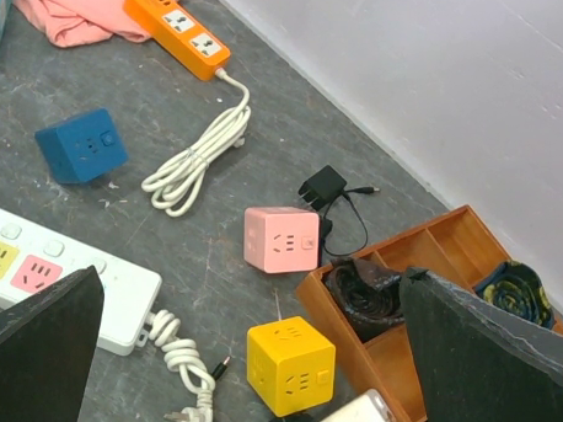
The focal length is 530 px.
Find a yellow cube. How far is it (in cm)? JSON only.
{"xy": [290, 353], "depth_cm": 44.7}
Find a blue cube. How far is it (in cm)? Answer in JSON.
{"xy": [80, 143], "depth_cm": 51.4}
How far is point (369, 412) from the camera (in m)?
0.45
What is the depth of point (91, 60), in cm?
67.1
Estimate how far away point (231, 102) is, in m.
0.71
